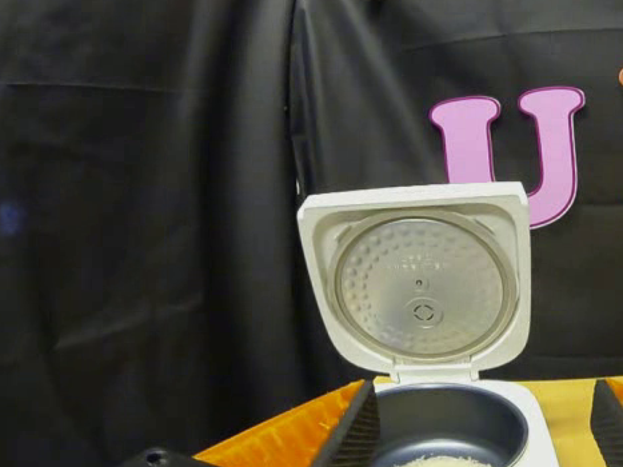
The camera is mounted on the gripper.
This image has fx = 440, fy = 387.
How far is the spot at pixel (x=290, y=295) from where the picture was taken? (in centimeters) Around 84.9cm
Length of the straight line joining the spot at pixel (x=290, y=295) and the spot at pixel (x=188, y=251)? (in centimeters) Around 24.1cm
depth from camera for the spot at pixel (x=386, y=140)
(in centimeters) Around 84.8cm
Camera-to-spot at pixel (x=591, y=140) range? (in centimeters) Around 59.8cm
